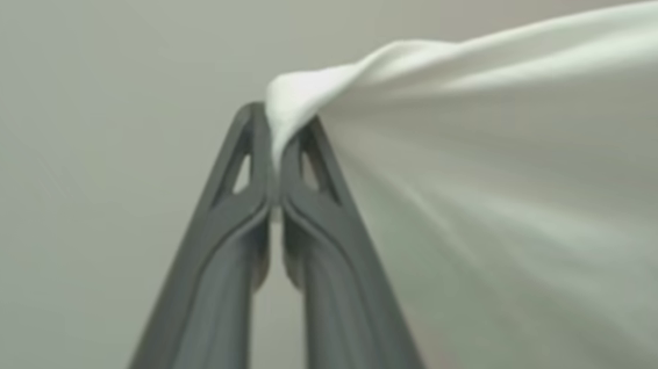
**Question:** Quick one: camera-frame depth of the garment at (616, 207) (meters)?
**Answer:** 0.153

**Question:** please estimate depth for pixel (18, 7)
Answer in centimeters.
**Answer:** 29.9

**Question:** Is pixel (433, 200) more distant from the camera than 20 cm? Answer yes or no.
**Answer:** No.

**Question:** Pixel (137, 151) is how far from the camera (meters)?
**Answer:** 0.369

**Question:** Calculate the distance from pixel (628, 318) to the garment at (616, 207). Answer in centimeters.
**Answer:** 2.9

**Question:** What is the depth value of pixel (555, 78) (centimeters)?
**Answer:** 13.2

